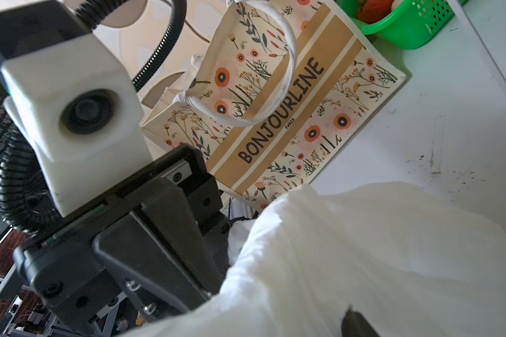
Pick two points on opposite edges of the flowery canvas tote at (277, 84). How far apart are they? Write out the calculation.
Physical span ≈ 28.8 cm
Opposite edges: (211, 40), (351, 135)
Span in pixels = √((351 − 211)² + (135 − 40)²) = 169 px
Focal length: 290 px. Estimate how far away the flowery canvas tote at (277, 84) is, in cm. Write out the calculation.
Distance from the camera = focal length × physical span / span in pixels = 290 × 28.8 / 169 = 49.4 cm
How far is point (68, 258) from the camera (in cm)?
12.7
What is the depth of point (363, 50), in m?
0.482
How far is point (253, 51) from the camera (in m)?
0.478
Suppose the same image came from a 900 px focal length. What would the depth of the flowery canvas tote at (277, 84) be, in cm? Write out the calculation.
Distance from the camera = focal length × physical span / span in pixels = 900 × 28.8 / 169 = 153.4 cm
